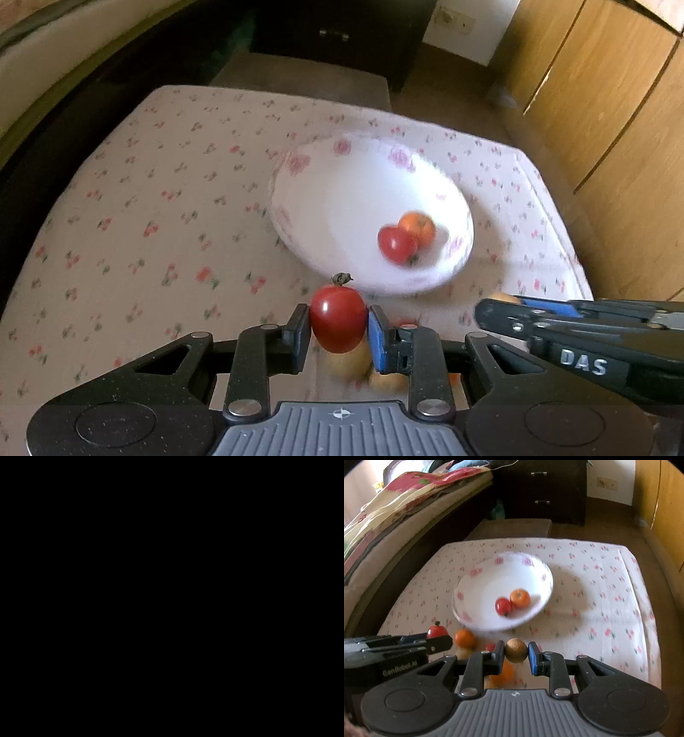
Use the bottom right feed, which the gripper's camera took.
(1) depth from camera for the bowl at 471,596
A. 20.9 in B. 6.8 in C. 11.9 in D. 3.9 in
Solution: C
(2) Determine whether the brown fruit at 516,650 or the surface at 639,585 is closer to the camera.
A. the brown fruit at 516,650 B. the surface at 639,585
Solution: A
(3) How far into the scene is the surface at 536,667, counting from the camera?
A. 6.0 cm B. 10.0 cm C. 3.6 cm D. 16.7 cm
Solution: B
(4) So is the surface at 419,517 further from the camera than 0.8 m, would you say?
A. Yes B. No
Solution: B
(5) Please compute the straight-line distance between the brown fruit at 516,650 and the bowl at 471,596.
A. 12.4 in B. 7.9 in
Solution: B
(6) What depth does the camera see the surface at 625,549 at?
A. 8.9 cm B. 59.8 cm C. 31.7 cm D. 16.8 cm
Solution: C
